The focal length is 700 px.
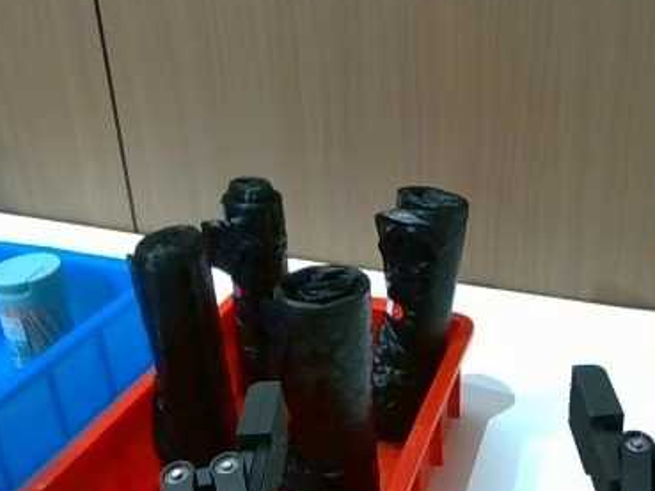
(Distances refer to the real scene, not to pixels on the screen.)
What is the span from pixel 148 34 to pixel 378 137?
9.79 inches

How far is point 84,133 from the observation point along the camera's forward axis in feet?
2.52

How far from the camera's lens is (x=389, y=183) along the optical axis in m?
0.65

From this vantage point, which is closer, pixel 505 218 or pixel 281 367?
pixel 281 367

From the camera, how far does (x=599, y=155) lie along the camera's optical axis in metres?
0.55

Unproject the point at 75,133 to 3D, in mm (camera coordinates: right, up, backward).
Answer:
(-267, 121, -774)

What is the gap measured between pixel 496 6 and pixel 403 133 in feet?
0.46

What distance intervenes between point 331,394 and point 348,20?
0.36 meters

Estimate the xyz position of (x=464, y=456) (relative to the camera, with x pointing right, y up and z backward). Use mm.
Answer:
(90, -138, -466)

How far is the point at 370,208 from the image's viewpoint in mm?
666

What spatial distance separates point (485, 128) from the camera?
584 mm

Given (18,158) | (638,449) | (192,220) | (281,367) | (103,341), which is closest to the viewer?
(638,449)

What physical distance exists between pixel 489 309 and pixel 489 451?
177 mm

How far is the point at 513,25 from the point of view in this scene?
1.756 ft

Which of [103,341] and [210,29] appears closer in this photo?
[103,341]

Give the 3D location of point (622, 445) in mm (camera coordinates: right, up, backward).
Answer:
(59, -41, -139)

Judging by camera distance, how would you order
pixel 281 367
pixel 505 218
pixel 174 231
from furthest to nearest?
pixel 505 218 → pixel 174 231 → pixel 281 367

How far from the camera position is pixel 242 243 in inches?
18.22

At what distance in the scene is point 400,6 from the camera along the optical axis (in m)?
0.57

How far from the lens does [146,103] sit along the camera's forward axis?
28.28 inches

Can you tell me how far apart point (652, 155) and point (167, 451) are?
415 millimetres

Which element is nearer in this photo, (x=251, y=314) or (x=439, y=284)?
(x=439, y=284)

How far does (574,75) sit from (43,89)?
54.8 cm
